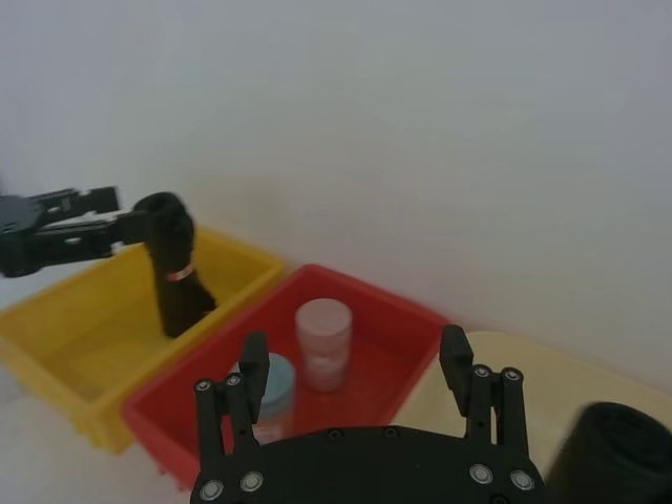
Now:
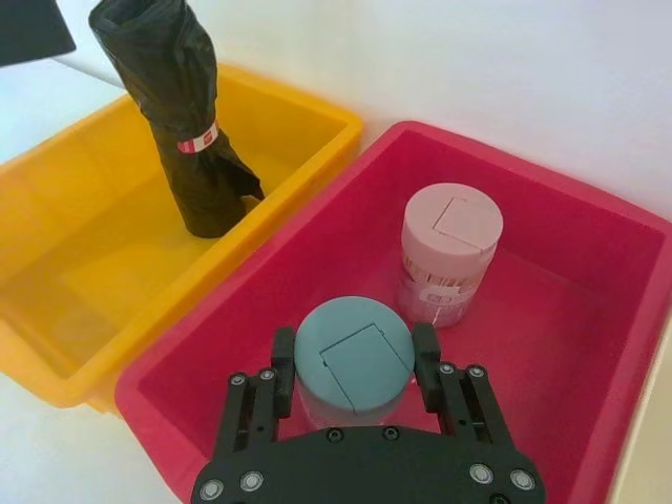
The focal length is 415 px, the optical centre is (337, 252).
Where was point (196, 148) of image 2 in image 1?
[178, 278]
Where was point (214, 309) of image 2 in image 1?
[182, 365]
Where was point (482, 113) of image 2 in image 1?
[351, 260]
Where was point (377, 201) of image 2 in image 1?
[290, 312]
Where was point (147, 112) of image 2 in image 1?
[154, 256]
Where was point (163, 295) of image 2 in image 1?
[151, 358]
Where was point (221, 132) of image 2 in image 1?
[194, 269]
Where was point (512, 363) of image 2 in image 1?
[368, 411]
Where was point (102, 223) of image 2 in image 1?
[101, 327]
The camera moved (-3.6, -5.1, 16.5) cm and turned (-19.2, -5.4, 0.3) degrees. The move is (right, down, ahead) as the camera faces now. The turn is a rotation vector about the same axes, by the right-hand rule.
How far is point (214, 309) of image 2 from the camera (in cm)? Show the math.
In image 1: (182, 365)
Lens distortion: small
Corrected for the turn = (182, 365) rotated by (19.2, 5.4, -0.3) degrees = (230, 223)
Parallax in y = 223 - 309 = -86 px
Pixels from centre = 223 - 252 = -29 px
Depth = (focal length * move down - pixels from centre * move ahead) / parallax = (415 * (-5.1) - (-29) * 16.5) / (-86) = (-2116.5 - (-478.5)) / (-86) = -1638 / (-86) = 19.0 cm
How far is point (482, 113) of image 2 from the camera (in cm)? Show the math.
In image 1: (351, 260)
Lens distortion: small
Corrected for the turn = (351, 260) rotated by (19.2, 5.4, -0.3) degrees = (392, 116)
Parallax in x = 392 - 482 = -90 px
Pixels from centre = 392 - 337 = 55 px
Depth = (focal length * move right - pixels from centre * move ahead) / parallax = (415 * (-3.6) - 55 * 16.5) / (-90) = (-1494 - 907.5) / (-90) = -2401.5 / (-90) = 26.7 cm
